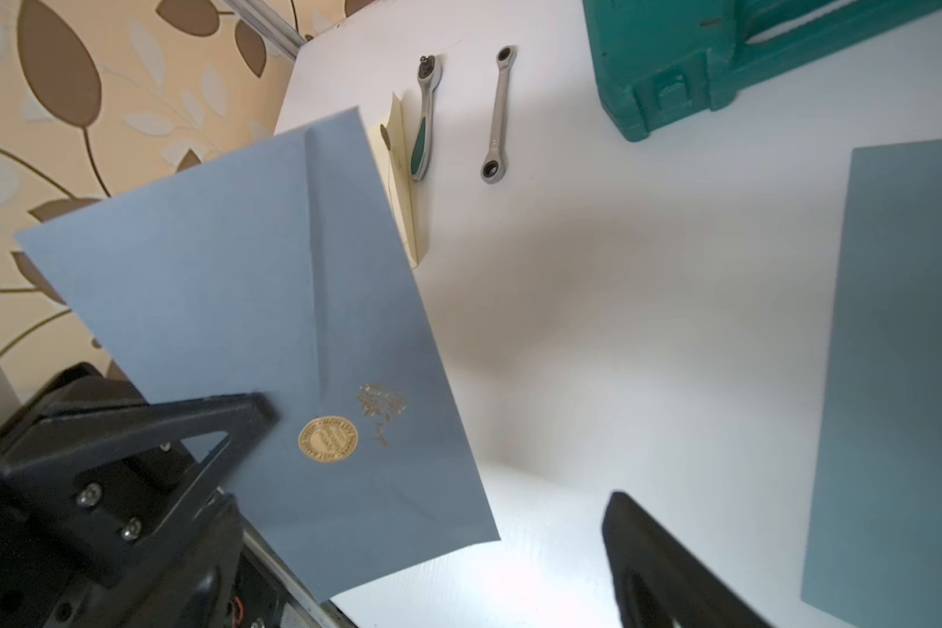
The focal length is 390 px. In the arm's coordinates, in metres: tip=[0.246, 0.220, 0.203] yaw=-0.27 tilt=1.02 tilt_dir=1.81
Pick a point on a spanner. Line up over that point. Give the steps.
Spanner: at (494, 162)
Spot straight below the gripper: (621, 486)
Error right in the image ≈ -0.061 m
Error up in the image ≈ 0.255 m
Image right, in the arm's axes = (cos(yaw), sin(yaw)) = (cos(-0.27), sin(-0.27)) = (0.964, -0.267)
Image up, in the arm's axes = (-sin(yaw), cos(yaw)) = (0.267, 0.964)
Move = error right × image right + error up × image up = -0.061 × (0.964, -0.267) + 0.255 × (0.267, 0.964) = (0.009, 0.262) m
Target = tip + move = (0.246, 0.220) + (0.009, 0.262) = (0.255, 0.482) m
Distance to move = √(0.009² + 0.262²) = 0.262 m
Lined up already (within 0.02 m)? 0.262 ≥ 0.02, so no
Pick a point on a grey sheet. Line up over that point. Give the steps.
Grey sheet: at (236, 277)
Spot straight below the gripper: (621, 486)
Error right in the image ≈ -0.061 m
Error up in the image ≈ 0.068 m
Image right, in the arm's axes = (cos(yaw), sin(yaw)) = (cos(-0.27), sin(-0.27)) = (0.964, -0.267)
Image up, in the arm's axes = (-sin(yaw), cos(yaw)) = (0.267, 0.964)
Move = error right × image right + error up × image up = -0.061 × (0.964, -0.267) + 0.068 × (0.267, 0.964) = (-0.041, 0.082) m
Target = tip + move = (0.246, 0.220) + (-0.041, 0.082) = (0.205, 0.302) m
Distance to move = √((-0.041)² + 0.082²) = 0.092 m
Lined up already (within 0.02 m)? 0.092 ≥ 0.02, so no
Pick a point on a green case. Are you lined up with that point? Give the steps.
Green case: at (679, 17)
Spot straight below the gripper: (621, 486)
Error right in the image ≈ 0.089 m
Error up in the image ≈ 0.254 m
Image right, in the arm's axes = (cos(yaw), sin(yaw)) = (cos(-0.27), sin(-0.27)) = (0.964, -0.267)
Image up, in the arm's axes = (-sin(yaw), cos(yaw)) = (0.267, 0.964)
Move = error right × image right + error up × image up = 0.089 × (0.964, -0.267) + 0.254 × (0.267, 0.964) = (0.154, 0.221) m
Target = tip + move = (0.246, 0.220) + (0.154, 0.221) = (0.400, 0.441) m
Distance to move = √(0.154² + 0.221²) = 0.269 m
Lined up (within 0.02 m)? 0.269 ≥ 0.02, so no
